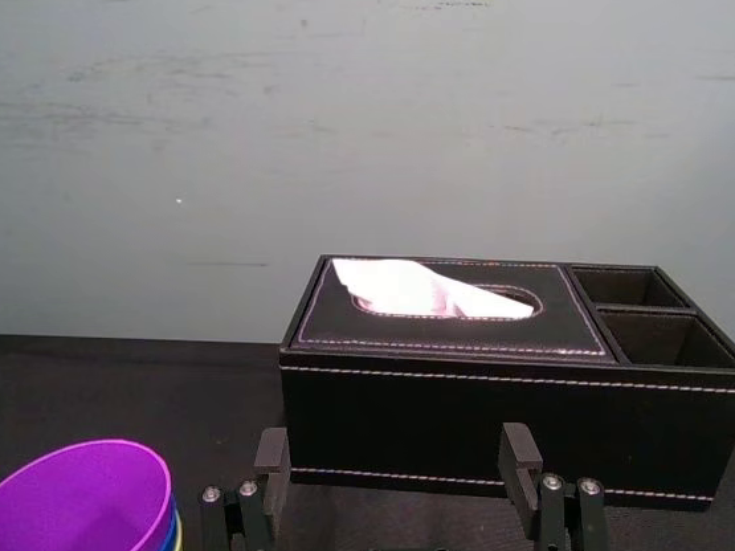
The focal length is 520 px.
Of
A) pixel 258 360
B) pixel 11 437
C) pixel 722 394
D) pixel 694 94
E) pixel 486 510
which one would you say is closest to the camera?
pixel 722 394

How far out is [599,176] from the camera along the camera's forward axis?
61.6cm

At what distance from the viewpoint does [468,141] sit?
2.000ft

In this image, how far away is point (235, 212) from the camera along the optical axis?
67.4cm

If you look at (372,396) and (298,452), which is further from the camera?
(298,452)

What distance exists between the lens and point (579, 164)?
24.06 inches

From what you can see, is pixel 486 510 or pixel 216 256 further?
pixel 216 256

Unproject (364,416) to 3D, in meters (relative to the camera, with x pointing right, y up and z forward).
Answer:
(-0.002, -0.076, 0.282)

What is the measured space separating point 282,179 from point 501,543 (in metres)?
0.490

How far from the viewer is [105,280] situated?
0.736 m

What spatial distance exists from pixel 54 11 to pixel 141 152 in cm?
17.4

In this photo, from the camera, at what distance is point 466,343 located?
0.275 metres

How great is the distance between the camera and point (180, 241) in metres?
0.699

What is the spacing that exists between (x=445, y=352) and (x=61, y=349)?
0.347 meters

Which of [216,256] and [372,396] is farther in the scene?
[216,256]

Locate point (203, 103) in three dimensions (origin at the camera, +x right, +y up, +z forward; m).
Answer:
(-0.195, 0.203, 0.616)

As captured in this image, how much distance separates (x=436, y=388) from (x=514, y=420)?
0.045 metres

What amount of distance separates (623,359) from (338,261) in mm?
166

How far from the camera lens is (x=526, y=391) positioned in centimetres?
26.4

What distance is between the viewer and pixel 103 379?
40.1 centimetres

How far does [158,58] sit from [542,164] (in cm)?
46.2

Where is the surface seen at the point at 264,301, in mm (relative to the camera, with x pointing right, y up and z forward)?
(-145, -36, 730)

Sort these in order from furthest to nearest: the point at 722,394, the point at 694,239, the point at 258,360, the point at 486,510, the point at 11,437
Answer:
the point at 694,239
the point at 258,360
the point at 11,437
the point at 486,510
the point at 722,394
